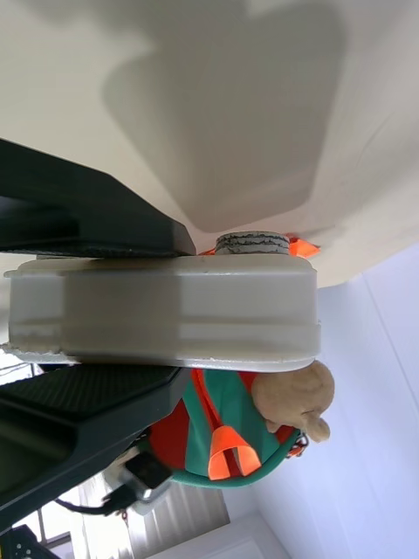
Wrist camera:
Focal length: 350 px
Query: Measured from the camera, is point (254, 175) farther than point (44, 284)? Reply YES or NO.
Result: YES
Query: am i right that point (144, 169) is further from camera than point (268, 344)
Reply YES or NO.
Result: YES
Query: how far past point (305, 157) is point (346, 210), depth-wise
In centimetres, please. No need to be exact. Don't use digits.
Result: Nine centimetres
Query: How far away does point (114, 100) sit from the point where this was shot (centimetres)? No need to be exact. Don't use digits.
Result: Eleven centimetres
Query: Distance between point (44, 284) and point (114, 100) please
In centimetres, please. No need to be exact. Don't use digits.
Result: Seven centimetres
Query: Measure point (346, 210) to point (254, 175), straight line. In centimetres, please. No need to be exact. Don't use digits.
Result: Eleven centimetres
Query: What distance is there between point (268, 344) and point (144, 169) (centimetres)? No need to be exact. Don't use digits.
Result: Eleven centimetres
